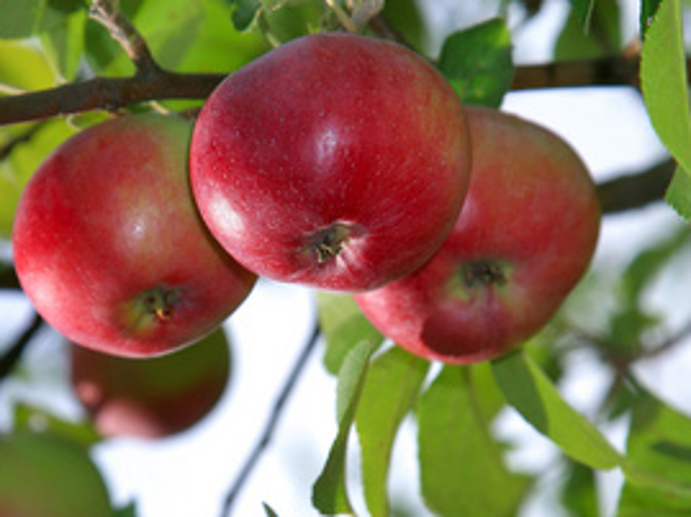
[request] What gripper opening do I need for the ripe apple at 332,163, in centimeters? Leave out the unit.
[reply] 6.3
